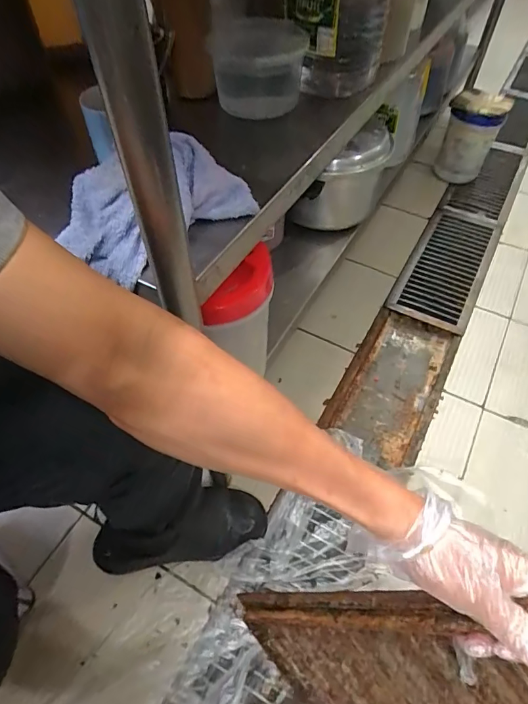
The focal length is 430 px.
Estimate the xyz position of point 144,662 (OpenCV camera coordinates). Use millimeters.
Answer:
(-184, 480, 662)

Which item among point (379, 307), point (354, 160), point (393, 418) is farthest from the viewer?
point (379, 307)

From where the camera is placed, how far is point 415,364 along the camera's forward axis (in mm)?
1100

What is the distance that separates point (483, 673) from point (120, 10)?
0.565 meters

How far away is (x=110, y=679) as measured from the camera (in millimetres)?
658

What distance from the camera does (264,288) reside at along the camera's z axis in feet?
1.906

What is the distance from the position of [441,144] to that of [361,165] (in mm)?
657

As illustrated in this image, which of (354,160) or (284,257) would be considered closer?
(354,160)

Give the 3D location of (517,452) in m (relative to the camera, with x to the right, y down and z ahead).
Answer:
(0.538, 0.214, 0.909)

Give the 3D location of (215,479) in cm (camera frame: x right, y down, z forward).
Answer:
(-9.1, 24.0, 80.8)

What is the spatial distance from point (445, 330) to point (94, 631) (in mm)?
992

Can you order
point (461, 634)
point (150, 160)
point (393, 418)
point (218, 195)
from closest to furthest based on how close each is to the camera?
point (150, 160)
point (461, 634)
point (218, 195)
point (393, 418)

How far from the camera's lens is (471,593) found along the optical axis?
0.311 metres

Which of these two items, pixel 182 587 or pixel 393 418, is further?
pixel 393 418

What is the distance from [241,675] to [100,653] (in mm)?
231

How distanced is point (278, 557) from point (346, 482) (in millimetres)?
490

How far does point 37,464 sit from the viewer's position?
42.1 centimetres

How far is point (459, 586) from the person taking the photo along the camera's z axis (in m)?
0.314

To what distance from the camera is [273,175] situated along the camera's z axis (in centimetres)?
74.5

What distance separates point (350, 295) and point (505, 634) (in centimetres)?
90.6

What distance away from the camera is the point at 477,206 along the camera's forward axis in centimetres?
142.0

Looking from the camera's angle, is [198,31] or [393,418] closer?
[198,31]

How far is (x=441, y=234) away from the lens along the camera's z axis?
132.0cm
